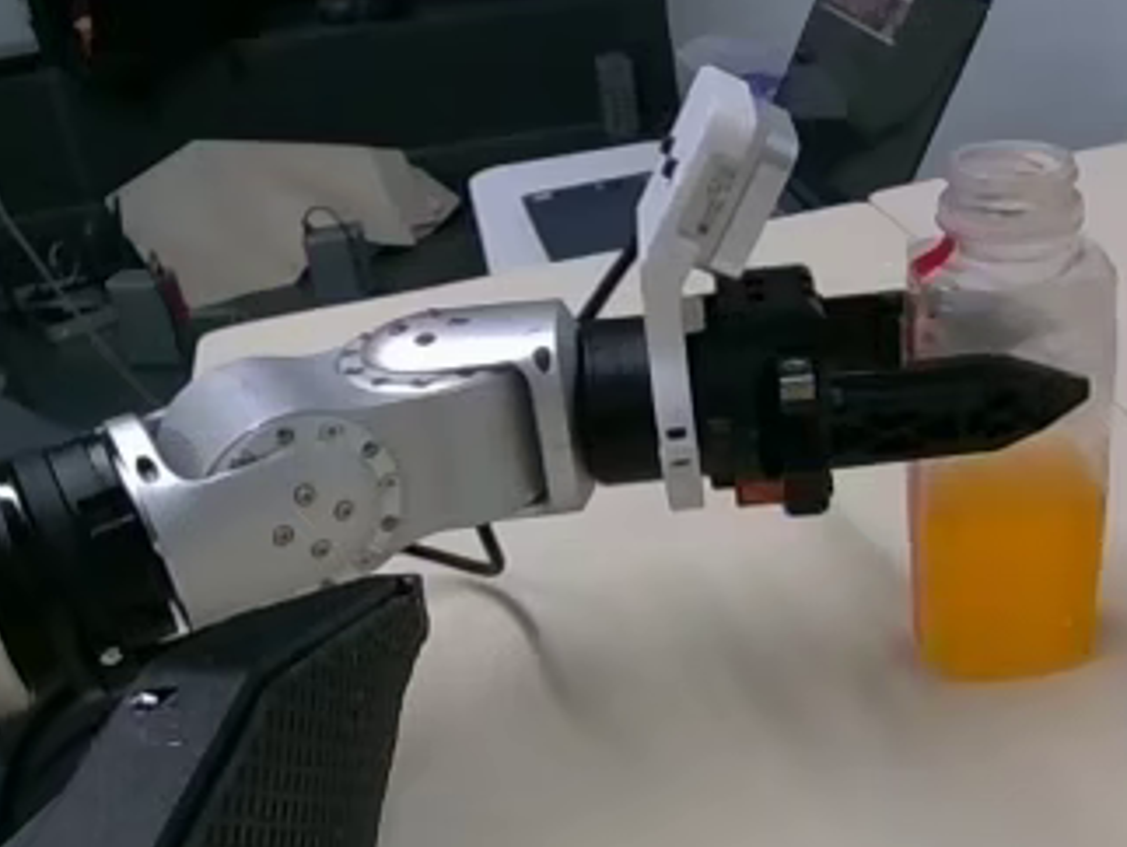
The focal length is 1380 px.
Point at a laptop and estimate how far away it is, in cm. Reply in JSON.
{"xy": [894, 29], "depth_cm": 116.8}
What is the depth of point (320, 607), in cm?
9.0
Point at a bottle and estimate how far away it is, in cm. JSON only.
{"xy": [1013, 523], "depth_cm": 38.8}
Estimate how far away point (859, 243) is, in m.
0.749
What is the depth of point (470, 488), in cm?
38.0
